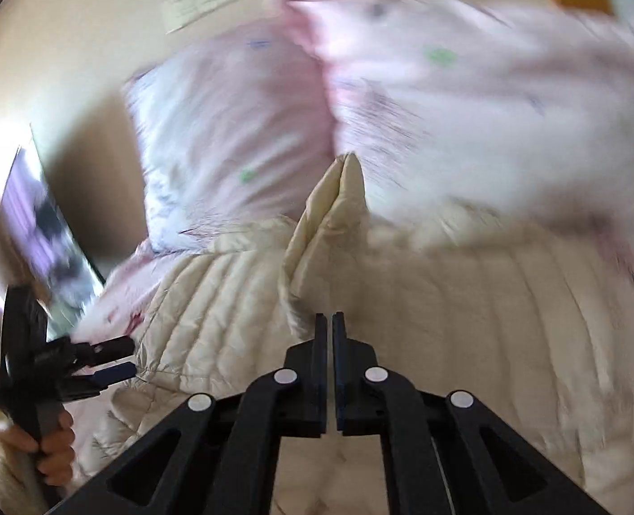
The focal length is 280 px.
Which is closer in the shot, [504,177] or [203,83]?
[504,177]

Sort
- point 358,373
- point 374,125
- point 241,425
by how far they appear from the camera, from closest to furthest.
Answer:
point 241,425, point 358,373, point 374,125

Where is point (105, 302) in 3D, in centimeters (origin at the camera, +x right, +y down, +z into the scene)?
(-41.6, 8.9, 41.9)

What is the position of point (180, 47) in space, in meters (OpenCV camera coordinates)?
(-0.266, -0.398, 0.365)

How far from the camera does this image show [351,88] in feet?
0.950

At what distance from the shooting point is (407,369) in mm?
188

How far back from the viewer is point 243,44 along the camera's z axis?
306 millimetres

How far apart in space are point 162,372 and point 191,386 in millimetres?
48

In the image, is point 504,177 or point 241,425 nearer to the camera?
point 241,425

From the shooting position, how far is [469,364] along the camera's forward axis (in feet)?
0.575

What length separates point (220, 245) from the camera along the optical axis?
0.361 metres

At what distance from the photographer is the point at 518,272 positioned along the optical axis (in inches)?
9.06

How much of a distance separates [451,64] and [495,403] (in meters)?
0.298

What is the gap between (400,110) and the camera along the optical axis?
0.888ft

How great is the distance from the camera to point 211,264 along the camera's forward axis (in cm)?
36.1

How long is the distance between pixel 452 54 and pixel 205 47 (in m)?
0.358

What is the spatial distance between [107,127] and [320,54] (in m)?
0.605

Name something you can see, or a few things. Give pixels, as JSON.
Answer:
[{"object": "jacket", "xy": [330, 226]}]
